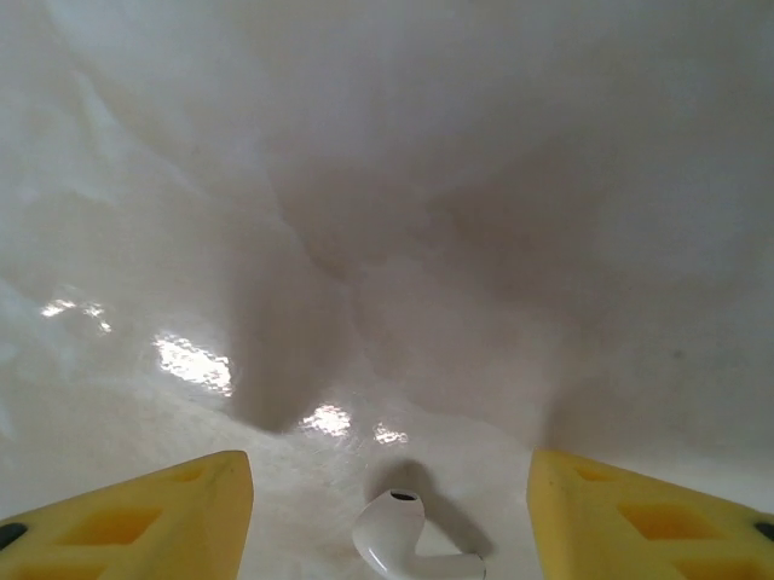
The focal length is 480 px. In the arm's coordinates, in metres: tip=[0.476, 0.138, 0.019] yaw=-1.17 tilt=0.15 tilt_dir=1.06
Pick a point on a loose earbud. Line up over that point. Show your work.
Loose earbud: pixel (399, 539)
Spot straight below the gripper: (393, 448)
Gap right in the picture ≈ 0.002 m
Gap up in the picture ≈ -0.014 m
Picture right, in the arm's axes = (cos(yaw), sin(yaw)) = (cos(-1.17), sin(-1.17)) = (0.390, -0.921)
Picture up, in the arm's axes = (-sin(yaw), cos(yaw)) = (0.921, 0.390)
Move = gap right × picture right + gap up × picture up = 0.002 × (0.390, -0.921) + (-0.014) × (0.921, 0.390) = (-0.012, -0.007) m
Target = tip + move = (0.476, 0.138) + (-0.012, -0.007) = (0.464, 0.131) m
Distance to move = √((-0.012)² + (-0.007)²) = 0.014 m
Lined up before the move (within 0.02 m)? 0.014 < 0.02, so yes
